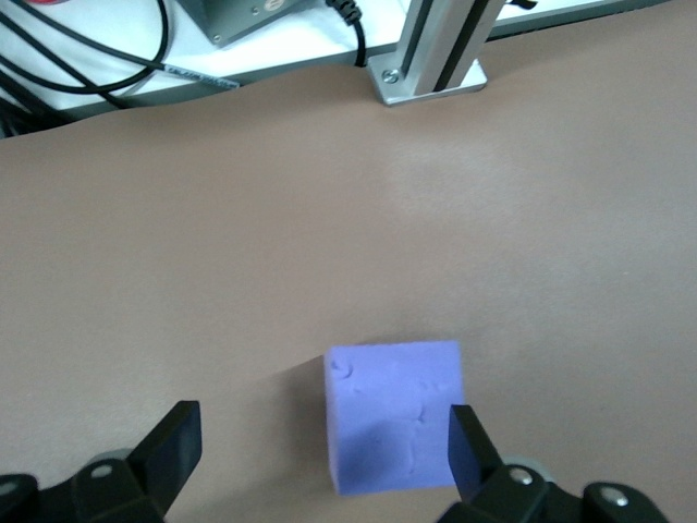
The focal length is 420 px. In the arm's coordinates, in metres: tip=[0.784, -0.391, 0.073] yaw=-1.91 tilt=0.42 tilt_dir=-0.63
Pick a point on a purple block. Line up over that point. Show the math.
Purple block: at (390, 392)
Going straight down, the gripper lands at: (317, 418)
Offset right in the image ≈ 0.030 m
Offset up in the image ≈ 0.012 m
Image right, in the arm's axes = (cos(yaw), sin(yaw)) = (cos(-1.91), sin(-1.91)) = (-0.333, -0.943)
Image up, in the arm's axes = (-sin(yaw), cos(yaw)) = (0.943, -0.333)
Move = offset right * image right + offset up * image up = 0.030 * (-0.333, -0.943) + 0.012 * (0.943, -0.333) = (0.001, -0.032) m
New position = tip + move = (0.784, -0.391) + (0.001, -0.032) = (0.785, -0.423) m
Distance to move = sqrt(0.001^2 + (-0.032)^2) = 0.032 m
Lined up before the move (within 0.02 m)? 0.032 >= 0.02, so no
